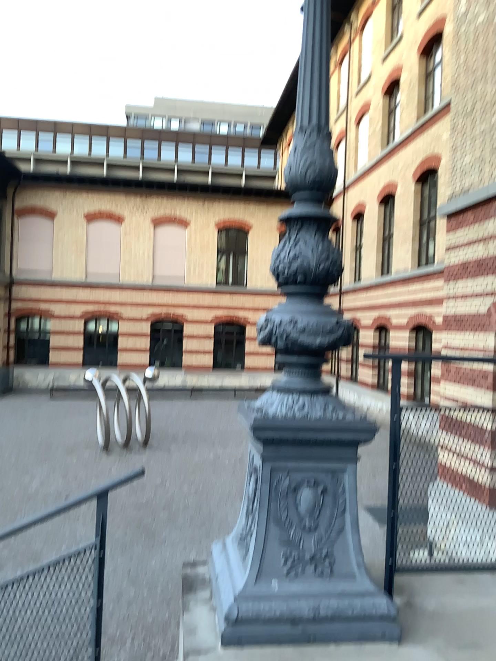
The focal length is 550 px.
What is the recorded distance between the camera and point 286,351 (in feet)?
6.80

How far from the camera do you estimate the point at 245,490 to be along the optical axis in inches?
86.9

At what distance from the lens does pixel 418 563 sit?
89.8 inches

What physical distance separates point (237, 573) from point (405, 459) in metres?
0.81

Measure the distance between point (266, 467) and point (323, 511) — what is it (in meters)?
0.26

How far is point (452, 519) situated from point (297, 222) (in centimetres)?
138

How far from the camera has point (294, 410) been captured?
6.46ft

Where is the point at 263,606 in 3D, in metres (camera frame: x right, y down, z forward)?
(0.06, 0.96, 1.87)

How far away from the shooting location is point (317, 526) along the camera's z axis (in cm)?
200

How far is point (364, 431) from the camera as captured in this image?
2014 millimetres

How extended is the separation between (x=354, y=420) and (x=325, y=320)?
381 millimetres

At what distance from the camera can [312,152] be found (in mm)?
2150

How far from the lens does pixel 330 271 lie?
6.93 ft

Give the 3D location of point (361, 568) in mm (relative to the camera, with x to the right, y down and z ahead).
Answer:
(474, 1012, 2268)

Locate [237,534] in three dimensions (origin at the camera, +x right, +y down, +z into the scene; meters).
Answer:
(-0.04, 0.83, 2.16)

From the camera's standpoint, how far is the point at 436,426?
227 cm
